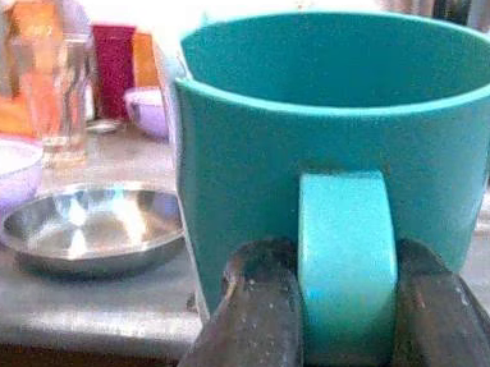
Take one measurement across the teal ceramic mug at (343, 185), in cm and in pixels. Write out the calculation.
True size ≈ 6.3 cm
Edge pixels: (178, 156), (477, 210)
Apparent size = √((477 - 178)² + (210 - 156)²) = 304 px
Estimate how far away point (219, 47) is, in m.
0.135
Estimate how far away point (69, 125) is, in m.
0.638
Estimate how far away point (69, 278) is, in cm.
39.3
